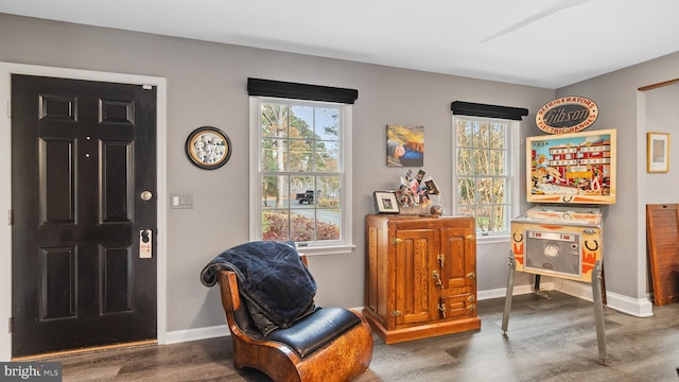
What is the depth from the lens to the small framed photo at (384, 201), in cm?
326.8
